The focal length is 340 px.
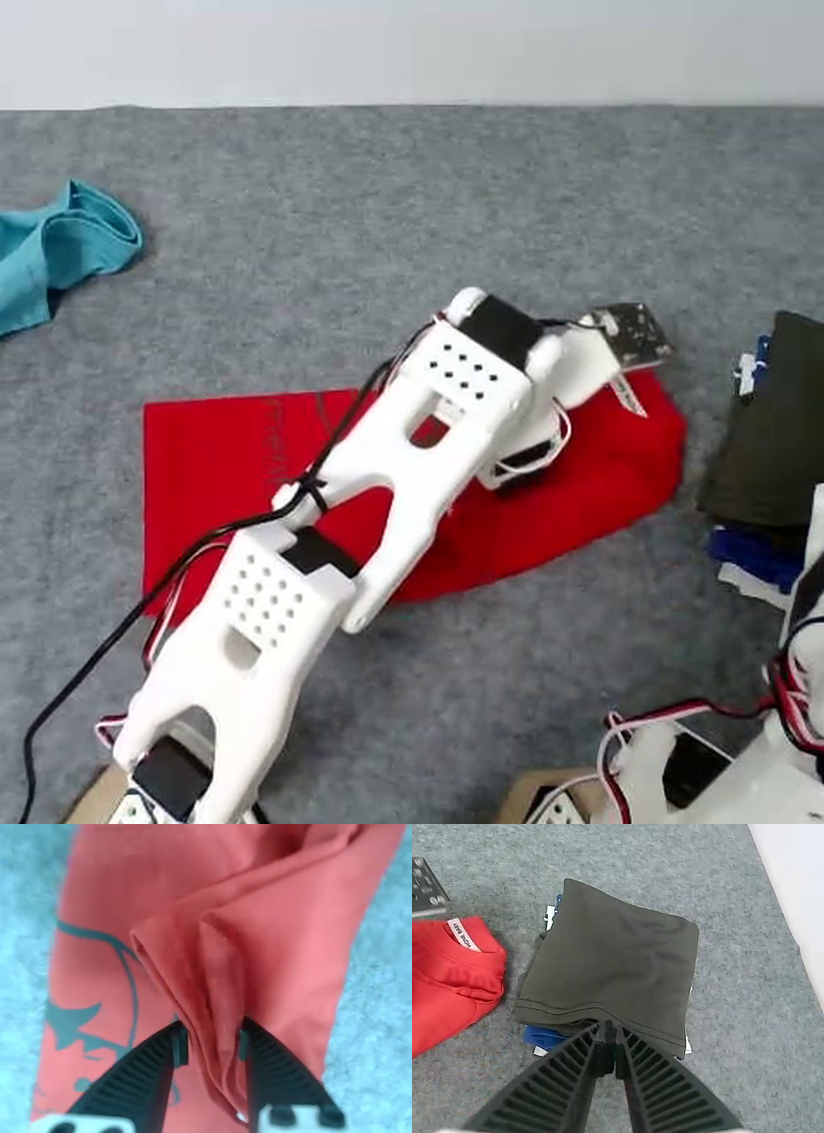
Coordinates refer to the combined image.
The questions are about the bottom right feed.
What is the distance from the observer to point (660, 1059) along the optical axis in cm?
11.3

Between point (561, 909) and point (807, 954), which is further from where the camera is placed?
point (807, 954)

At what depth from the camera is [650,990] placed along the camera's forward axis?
340mm

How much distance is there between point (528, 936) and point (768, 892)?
0.38 meters

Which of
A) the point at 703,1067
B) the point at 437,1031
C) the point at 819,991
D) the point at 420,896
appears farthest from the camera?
the point at 819,991

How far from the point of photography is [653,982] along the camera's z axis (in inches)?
13.58

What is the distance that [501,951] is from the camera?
1.080ft

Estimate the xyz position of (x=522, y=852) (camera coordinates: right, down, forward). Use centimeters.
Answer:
(-11.1, -14.8, 41.0)

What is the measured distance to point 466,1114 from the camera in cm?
30.2

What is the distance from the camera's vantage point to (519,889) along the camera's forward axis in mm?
391

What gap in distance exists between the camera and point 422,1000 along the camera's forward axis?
29.5 centimetres

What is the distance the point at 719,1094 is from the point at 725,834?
0.40 meters

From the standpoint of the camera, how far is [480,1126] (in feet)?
0.26

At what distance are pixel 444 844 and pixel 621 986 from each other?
248mm

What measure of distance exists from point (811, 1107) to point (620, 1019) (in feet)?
0.95

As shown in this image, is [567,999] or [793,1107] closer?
[567,999]

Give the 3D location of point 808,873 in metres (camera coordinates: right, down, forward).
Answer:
(0.278, -0.154, 0.492)
